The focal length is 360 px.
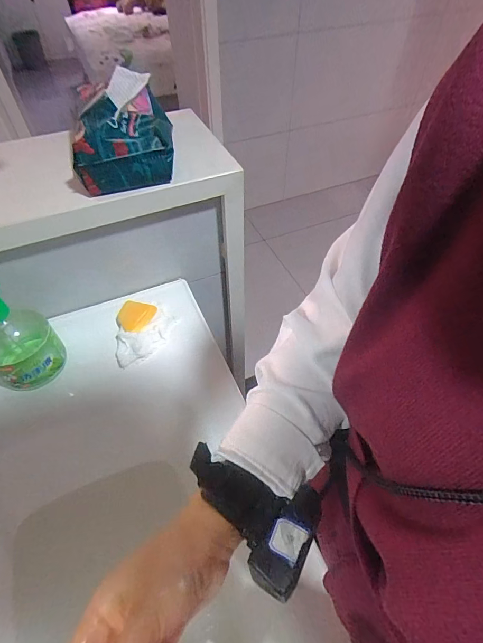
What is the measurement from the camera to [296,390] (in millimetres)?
282

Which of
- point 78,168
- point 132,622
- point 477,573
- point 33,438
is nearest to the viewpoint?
point 477,573

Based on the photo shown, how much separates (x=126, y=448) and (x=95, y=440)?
43 millimetres

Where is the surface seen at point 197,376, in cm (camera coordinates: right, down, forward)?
(-6.2, 7.6, 49.9)

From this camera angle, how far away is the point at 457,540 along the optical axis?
0.495 ft

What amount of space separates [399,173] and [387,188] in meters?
0.010

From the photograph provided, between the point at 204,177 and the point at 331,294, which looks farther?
the point at 204,177

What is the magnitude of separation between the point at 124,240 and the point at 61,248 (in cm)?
8.1

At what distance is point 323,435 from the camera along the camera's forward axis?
289 millimetres

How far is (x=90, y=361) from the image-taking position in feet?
1.708

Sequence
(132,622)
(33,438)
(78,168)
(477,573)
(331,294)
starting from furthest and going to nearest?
(33,438), (78,168), (331,294), (132,622), (477,573)

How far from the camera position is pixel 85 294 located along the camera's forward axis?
549 millimetres

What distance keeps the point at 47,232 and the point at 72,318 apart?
15.3 cm

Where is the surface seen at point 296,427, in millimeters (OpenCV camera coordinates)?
(42, 83, 278)

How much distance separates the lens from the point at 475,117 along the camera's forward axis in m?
0.158

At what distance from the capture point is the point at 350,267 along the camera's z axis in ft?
0.856

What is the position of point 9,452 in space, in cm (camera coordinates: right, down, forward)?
(-29.1, 16.5, 44.9)

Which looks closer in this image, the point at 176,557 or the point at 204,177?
the point at 176,557

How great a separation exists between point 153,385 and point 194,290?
20.6cm

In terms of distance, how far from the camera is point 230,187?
0.493m

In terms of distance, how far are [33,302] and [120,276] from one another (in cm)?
12.7

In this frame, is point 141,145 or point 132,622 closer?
point 132,622

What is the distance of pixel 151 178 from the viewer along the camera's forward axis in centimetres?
44.4
